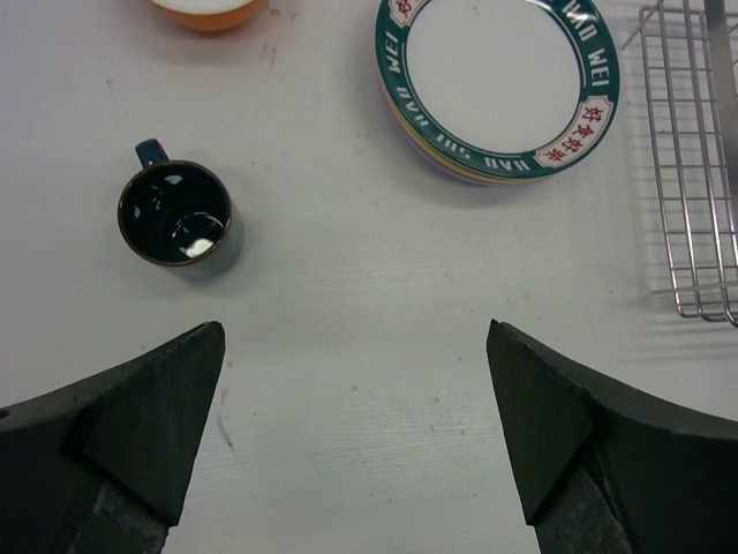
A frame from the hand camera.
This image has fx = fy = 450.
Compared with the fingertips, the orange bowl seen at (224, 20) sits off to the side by 9.9 centimetres left.
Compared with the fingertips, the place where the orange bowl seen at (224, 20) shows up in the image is higher.
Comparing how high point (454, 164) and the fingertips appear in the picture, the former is higher.
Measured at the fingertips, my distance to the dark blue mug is 22.5 centimetres.
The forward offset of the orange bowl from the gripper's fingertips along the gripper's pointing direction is 27.2 centimetres.
